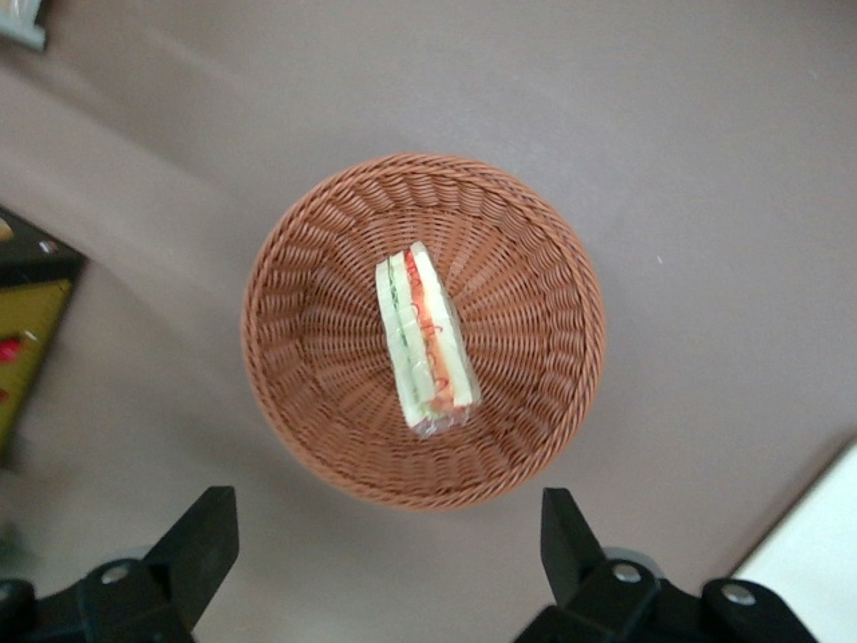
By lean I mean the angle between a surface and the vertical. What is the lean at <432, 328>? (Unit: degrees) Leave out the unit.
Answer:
49
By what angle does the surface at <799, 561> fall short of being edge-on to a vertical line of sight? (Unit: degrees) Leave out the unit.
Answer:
88
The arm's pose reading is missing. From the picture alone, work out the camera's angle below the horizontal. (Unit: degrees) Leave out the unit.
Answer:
79
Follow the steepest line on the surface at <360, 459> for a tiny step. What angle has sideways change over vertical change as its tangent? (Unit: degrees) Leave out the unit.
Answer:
32
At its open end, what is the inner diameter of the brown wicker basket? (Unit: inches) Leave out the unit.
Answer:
10.8
